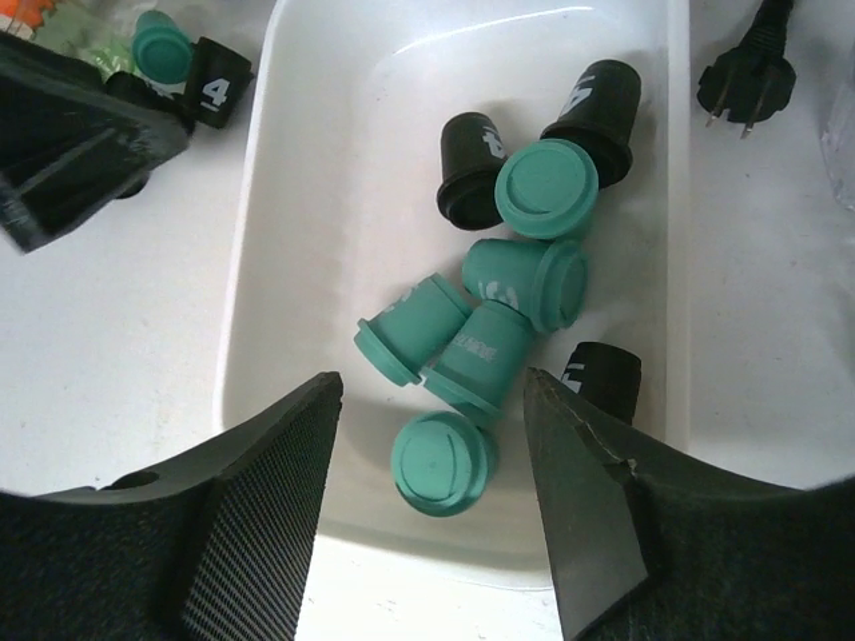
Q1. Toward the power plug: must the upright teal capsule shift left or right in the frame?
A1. Right

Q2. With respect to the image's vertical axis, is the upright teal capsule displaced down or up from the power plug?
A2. Down

